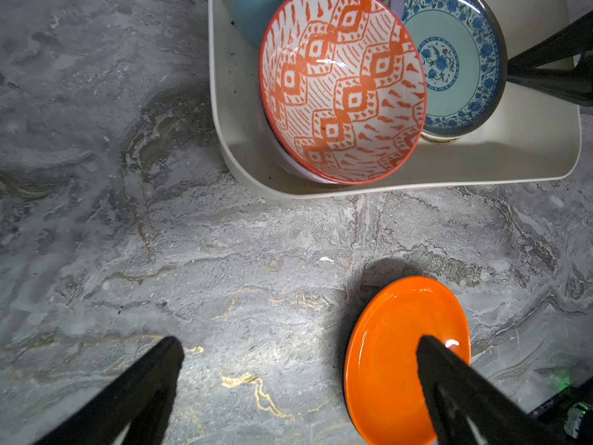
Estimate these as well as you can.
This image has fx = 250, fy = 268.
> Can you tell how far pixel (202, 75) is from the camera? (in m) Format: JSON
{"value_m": 0.205}
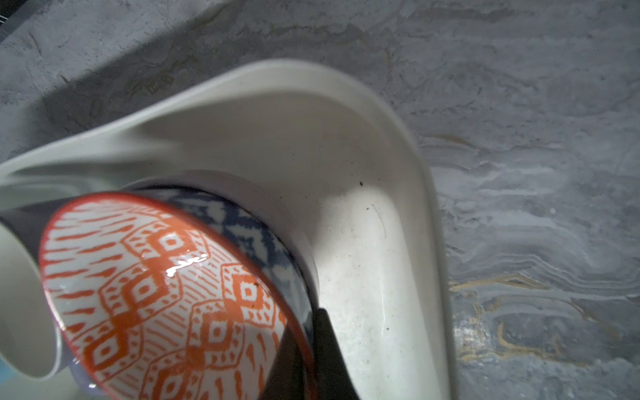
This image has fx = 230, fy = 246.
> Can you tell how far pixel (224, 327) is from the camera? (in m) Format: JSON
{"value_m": 0.120}
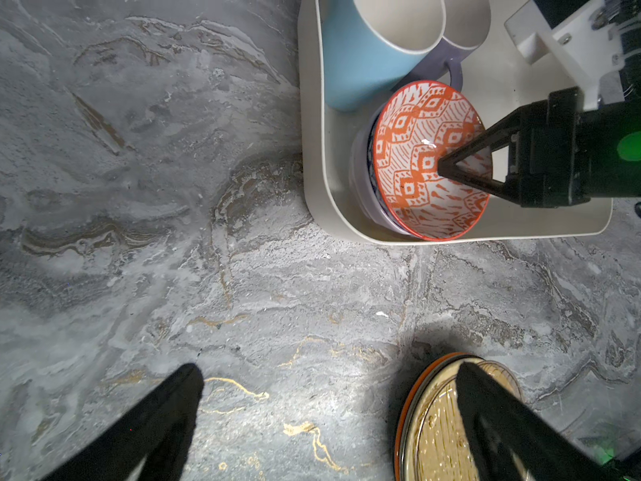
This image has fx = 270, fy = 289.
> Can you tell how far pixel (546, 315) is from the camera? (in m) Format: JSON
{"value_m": 0.358}
